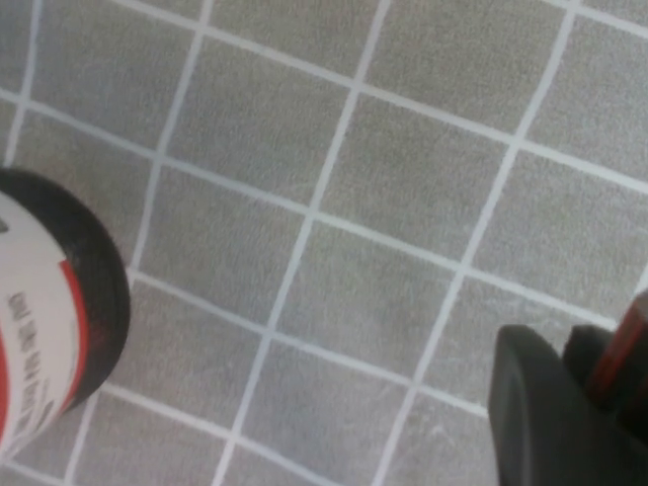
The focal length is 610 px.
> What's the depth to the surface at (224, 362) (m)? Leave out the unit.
0.198
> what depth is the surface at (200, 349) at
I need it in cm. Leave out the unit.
19.9
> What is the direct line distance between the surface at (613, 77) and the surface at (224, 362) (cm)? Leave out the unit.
14.3
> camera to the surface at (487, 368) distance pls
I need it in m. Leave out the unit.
0.188
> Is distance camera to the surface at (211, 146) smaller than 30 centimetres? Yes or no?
yes
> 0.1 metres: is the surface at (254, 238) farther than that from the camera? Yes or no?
yes
